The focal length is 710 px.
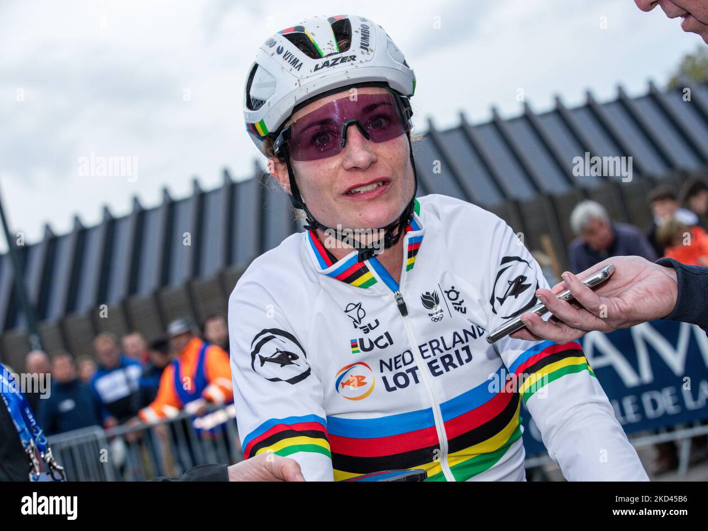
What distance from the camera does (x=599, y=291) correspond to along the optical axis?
2.25 m

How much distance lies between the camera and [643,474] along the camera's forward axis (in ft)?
6.49

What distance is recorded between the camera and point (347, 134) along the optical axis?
2.36 meters

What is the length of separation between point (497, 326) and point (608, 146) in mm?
21851

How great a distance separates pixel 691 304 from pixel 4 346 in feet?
72.2

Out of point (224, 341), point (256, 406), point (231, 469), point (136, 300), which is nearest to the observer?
point (231, 469)

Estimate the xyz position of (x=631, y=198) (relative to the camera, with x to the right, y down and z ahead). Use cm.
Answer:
(808, -195, 2072)

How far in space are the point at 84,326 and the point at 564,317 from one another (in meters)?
21.0

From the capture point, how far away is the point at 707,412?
651 centimetres

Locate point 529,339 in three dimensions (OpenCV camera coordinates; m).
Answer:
(0.52, 0.22, 2.11)

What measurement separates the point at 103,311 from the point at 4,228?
6314 millimetres

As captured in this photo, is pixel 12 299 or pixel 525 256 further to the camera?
pixel 12 299

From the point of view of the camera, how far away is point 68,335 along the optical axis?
21176mm

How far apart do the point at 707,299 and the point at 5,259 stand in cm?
2464

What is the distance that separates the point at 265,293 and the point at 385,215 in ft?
1.58

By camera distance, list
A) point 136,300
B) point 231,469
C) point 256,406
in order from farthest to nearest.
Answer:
point 136,300, point 256,406, point 231,469

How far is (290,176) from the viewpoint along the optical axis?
255 cm

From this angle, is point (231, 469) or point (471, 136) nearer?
point (231, 469)

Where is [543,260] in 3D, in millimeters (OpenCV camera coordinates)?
(2223, -62, 8358)

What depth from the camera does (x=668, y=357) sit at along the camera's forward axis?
645cm

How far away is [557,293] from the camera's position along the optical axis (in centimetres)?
208

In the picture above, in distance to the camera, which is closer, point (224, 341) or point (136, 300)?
point (224, 341)

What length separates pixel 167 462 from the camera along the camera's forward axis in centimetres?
775
